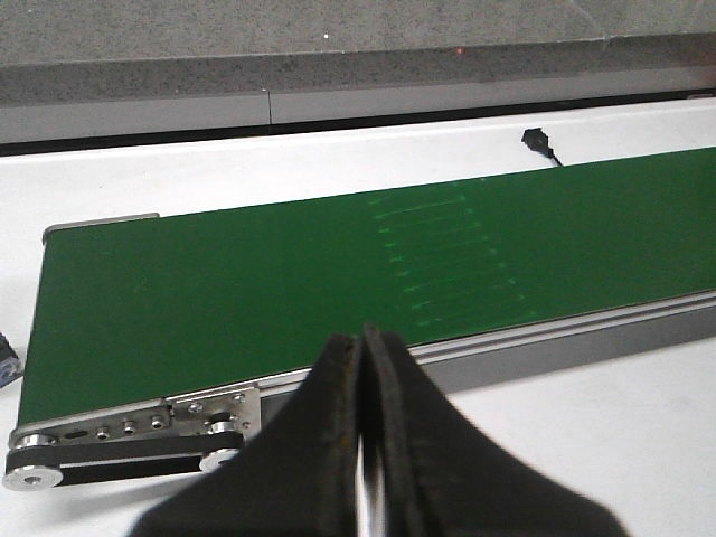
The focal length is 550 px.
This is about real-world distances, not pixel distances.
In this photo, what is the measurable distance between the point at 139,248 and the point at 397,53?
1.056 feet

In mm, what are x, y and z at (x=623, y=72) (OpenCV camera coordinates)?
(310, -201, 648)

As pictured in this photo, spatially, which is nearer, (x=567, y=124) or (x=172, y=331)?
(x=172, y=331)

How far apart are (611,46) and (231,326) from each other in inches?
20.42

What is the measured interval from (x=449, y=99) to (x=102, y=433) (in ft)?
1.59

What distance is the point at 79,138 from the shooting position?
0.56m

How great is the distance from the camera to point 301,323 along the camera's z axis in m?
0.35

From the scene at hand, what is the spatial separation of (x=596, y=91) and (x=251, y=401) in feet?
1.85

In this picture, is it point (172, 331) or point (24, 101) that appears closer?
point (172, 331)

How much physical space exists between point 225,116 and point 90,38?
0.14 metres

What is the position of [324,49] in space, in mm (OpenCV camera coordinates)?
(-33, -190, 538)

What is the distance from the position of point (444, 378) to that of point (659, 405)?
6.43 inches

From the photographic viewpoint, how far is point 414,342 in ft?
1.14

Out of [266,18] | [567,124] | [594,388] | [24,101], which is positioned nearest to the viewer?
[594,388]

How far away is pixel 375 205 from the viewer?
1.419 feet

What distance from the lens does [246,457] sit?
7.1 cm

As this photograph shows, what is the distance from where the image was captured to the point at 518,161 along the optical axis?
0.59 m

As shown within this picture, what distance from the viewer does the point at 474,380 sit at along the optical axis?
0.40 metres

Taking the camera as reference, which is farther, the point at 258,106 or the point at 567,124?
the point at 567,124

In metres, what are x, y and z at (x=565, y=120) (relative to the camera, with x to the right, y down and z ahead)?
(0.245, -0.146, 0.654)

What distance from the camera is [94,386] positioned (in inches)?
12.36

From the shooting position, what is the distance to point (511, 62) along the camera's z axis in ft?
1.94

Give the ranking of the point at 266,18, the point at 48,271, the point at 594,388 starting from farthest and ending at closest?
the point at 266,18 → the point at 594,388 → the point at 48,271
